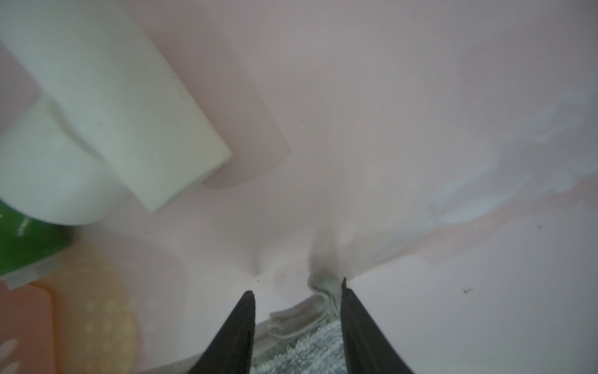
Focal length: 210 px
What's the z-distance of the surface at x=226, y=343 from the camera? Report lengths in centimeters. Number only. 6.6
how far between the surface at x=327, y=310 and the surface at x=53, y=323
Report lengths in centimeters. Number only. 16.0
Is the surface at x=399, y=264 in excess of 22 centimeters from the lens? no
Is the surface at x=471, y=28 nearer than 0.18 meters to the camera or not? yes
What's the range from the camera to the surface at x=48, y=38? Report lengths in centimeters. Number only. 5.4
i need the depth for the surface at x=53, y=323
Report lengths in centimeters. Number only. 12.3
